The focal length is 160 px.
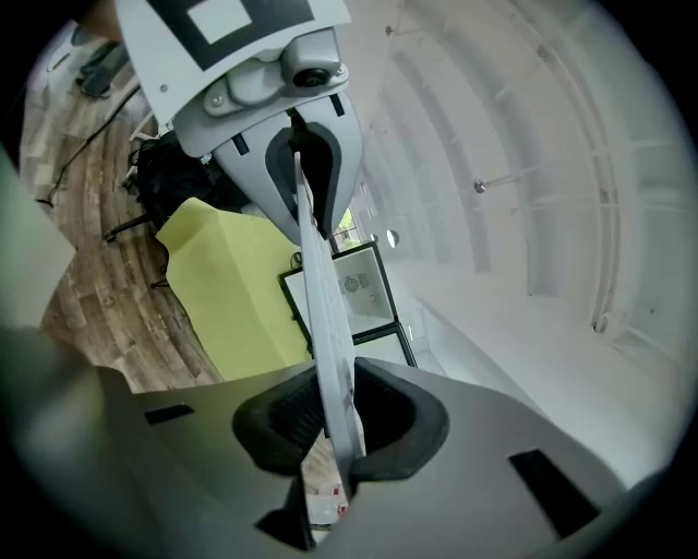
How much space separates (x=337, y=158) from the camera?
0.335ft

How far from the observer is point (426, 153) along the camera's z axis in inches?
107.63

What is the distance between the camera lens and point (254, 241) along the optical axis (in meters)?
0.65

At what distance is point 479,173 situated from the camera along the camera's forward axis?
1957 mm

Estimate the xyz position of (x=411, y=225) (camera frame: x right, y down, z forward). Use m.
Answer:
(1.506, -1.181, 3.626)

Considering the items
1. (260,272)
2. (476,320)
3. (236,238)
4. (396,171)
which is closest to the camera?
(236,238)

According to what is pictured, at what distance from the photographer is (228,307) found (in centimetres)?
53.3

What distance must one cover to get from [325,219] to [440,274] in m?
3.99

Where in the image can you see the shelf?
(322, 307)

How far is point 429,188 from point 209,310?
4075mm

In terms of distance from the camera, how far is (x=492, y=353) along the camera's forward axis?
5.805 ft

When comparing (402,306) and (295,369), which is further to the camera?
(402,306)

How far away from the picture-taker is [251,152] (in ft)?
0.24

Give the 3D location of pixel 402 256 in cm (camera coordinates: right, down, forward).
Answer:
(137.7, -49.3, 394.4)

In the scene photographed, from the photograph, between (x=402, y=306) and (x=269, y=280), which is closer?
(x=269, y=280)

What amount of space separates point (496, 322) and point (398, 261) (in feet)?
8.23

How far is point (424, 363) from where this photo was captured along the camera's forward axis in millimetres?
3832

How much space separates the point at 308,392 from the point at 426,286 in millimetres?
4159
